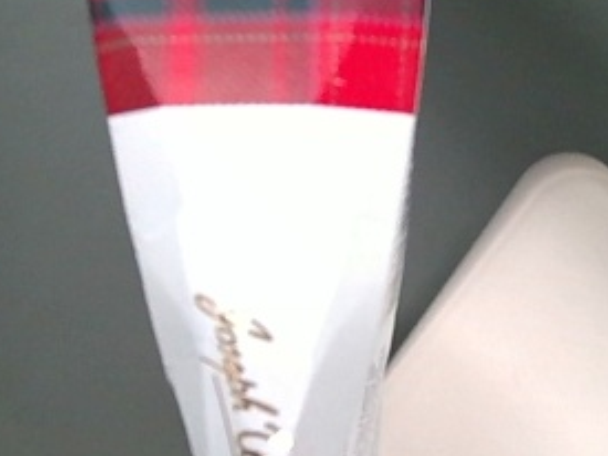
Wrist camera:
Question: What is the Euclidean distance between the surface at column 533, row 291 and the surface at column 604, row 125? No need to be exact.
Answer: 0.11 m

Question: Depth reading at the red cookie box near column 266, row 311? No need to be exact.
Answer: 0.11 m

Question: What's the spatial distance between the red cookie box near column 266, row 311 and the surface at column 606, row 299? No need to be exact.
Answer: 0.44 m

Question: For this photo, is the surface at column 533, row 291 or the surface at column 255, row 448 closer to the camera?
Answer: The surface at column 255, row 448

Question: Compute the depth of the surface at column 604, row 125 in camera coordinates. No need to be exact.
Answer: 0.50 m

Question: What is the true 3D distance from the surface at column 281, row 89 to the surface at column 204, row 364? No need to be exact.
Answer: 0.04 m

